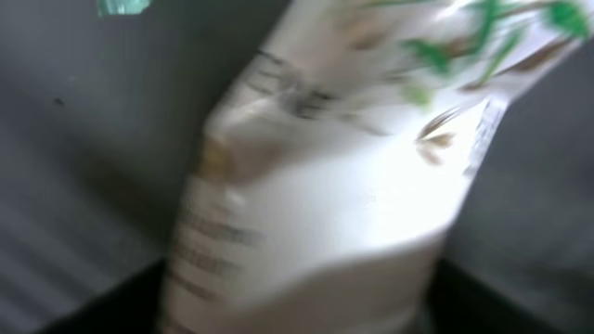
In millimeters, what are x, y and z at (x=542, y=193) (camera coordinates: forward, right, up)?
(92, 76, -8)

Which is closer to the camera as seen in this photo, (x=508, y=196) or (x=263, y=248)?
(x=263, y=248)

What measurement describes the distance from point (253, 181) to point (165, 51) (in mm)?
50

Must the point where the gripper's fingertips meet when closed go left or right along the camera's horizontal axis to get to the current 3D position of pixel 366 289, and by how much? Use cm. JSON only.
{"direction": "right", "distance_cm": 1.7}

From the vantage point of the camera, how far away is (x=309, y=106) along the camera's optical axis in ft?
0.243

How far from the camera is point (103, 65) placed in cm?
8.7

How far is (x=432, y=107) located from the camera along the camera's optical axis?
8.0 centimetres

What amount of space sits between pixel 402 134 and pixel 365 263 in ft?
0.113

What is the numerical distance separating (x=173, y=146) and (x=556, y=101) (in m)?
0.115

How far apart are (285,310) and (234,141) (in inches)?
1.57

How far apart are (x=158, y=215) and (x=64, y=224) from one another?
0.103 feet

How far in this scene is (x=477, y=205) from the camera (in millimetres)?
94

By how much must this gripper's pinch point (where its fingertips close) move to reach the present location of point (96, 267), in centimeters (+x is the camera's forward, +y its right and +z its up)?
(0.5, -6.7, 0.0)

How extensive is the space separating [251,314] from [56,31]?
0.306ft

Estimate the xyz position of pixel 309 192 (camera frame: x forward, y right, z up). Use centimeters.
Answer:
(6.9, 0.3, -0.6)

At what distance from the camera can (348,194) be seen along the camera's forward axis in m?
0.071

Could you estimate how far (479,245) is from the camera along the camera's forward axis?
0.096 meters

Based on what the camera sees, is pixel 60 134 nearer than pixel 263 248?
No

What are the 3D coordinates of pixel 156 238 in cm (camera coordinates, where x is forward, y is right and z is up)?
(9.8, -4.6, -2.3)

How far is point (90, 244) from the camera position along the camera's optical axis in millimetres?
99

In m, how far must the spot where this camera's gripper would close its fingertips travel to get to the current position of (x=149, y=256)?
0.049

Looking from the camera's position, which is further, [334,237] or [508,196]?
[508,196]

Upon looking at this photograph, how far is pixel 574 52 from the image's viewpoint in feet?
0.279

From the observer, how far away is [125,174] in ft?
0.309
